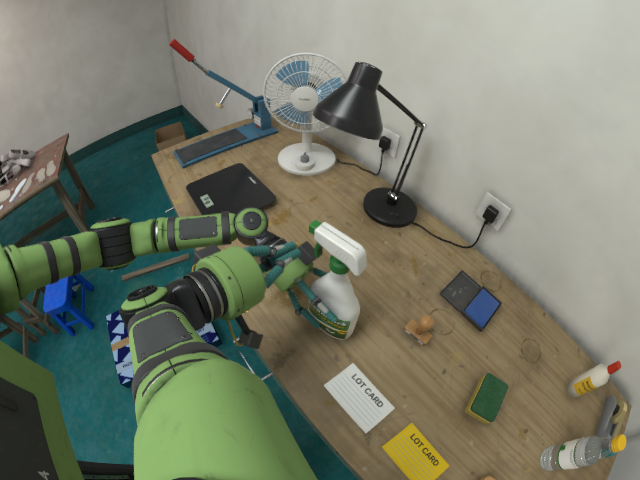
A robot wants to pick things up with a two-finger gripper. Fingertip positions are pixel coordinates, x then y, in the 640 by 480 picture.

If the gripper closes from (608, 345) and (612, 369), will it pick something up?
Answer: No

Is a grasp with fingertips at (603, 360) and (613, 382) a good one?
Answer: Yes

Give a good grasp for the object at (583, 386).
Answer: [[602, 361], [613, 383]]

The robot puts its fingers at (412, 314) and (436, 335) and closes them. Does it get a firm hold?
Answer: Yes

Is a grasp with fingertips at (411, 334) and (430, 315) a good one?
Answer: Yes

